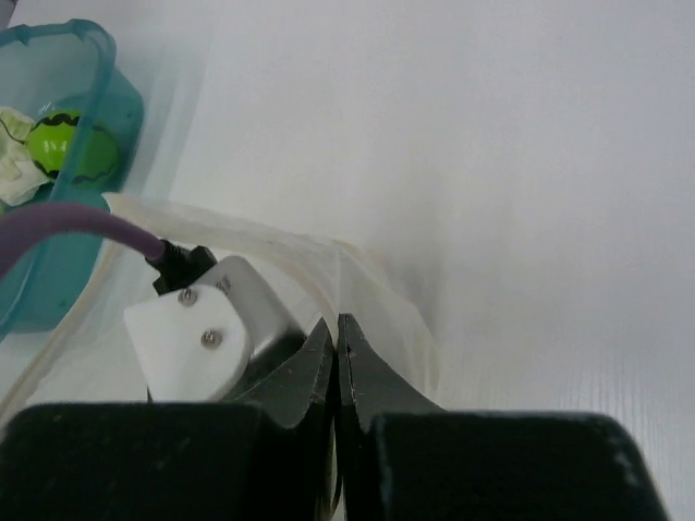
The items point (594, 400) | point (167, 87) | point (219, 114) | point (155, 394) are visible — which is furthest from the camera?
point (167, 87)

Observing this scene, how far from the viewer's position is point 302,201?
40.3 cm

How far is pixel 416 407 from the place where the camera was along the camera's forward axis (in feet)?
0.242

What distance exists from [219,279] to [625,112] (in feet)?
1.130

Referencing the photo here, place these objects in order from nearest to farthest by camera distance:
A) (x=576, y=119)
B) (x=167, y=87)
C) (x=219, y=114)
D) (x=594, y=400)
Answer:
(x=594, y=400) → (x=576, y=119) → (x=219, y=114) → (x=167, y=87)

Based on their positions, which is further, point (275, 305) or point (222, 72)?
point (222, 72)

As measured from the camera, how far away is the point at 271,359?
0.122 m

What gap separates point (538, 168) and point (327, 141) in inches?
7.54

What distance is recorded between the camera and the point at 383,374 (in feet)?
0.302

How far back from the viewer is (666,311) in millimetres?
283

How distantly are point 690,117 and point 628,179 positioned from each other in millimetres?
63

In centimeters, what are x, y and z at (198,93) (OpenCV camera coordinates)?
(-17.2, -19.3, 49.1)

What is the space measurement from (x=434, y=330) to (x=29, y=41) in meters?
0.574

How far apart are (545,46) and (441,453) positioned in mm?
422

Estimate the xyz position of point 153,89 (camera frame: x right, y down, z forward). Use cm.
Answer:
(-23.8, -20.9, 51.9)

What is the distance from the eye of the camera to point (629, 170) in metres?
0.316

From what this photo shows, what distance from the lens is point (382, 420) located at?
0.035 metres

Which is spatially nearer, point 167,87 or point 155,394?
point 155,394

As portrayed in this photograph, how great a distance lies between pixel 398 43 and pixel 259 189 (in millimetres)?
197

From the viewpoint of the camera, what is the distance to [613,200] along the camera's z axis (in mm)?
314

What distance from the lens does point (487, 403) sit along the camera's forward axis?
0.304m

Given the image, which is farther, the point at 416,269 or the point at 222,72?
the point at 222,72

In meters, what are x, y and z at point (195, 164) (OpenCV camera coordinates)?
(-0.165, -0.105, 0.462)
